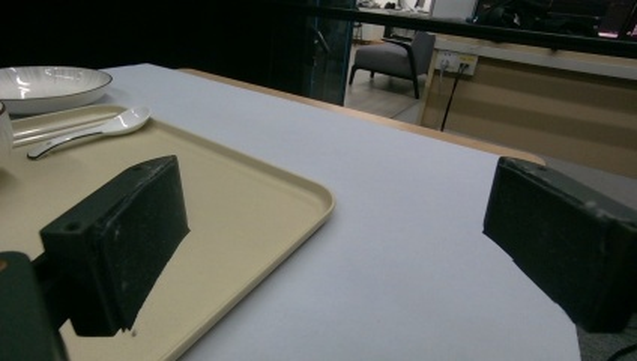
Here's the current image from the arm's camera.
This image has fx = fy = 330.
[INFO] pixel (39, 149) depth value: 33 centimetres
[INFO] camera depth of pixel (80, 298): 6 centimetres
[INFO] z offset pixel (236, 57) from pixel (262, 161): 128 centimetres
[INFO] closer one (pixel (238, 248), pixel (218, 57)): pixel (238, 248)
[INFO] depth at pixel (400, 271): 23 centimetres
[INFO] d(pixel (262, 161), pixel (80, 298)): 27 centimetres
